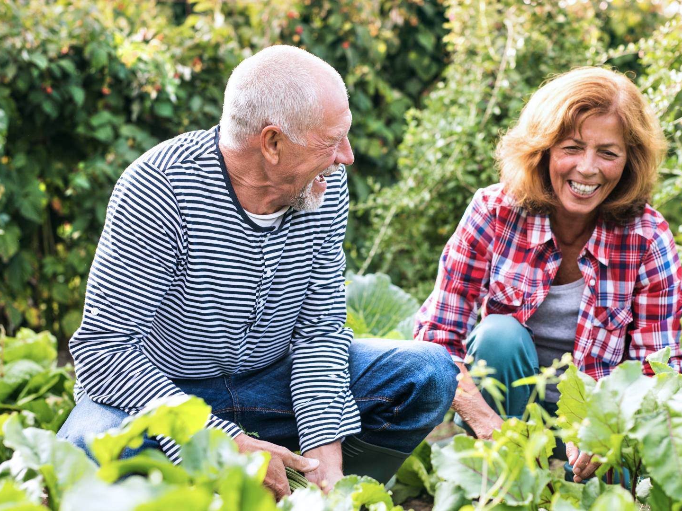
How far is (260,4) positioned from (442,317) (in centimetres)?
240

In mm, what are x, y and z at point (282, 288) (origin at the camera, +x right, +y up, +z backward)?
(-140, -80, -2007)

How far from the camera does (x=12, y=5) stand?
3443 millimetres

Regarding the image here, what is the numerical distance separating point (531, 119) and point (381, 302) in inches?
41.1

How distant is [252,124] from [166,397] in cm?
61

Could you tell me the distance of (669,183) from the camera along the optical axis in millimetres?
2949

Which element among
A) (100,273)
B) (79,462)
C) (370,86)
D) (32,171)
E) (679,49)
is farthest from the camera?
(370,86)

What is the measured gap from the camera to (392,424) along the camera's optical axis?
2086mm

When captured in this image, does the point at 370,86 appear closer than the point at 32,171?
No

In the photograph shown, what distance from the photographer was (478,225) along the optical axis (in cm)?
230

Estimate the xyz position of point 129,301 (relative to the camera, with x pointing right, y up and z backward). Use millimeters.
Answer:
(-455, -98, -1795)

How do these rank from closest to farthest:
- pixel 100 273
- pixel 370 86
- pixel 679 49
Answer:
pixel 100 273 → pixel 679 49 → pixel 370 86

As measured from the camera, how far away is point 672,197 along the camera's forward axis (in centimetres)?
284

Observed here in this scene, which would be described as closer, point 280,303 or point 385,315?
point 280,303

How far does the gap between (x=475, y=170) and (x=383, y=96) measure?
107cm

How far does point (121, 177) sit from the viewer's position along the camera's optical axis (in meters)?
1.87

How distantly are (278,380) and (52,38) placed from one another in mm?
2107

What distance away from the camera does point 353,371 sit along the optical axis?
2138 mm

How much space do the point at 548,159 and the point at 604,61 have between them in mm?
1055

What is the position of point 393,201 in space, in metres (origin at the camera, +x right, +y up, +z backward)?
(0.23, 0.24, -3.71)

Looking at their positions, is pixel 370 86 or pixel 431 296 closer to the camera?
pixel 431 296

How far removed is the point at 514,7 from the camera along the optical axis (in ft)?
12.0

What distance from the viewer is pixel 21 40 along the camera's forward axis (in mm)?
3395
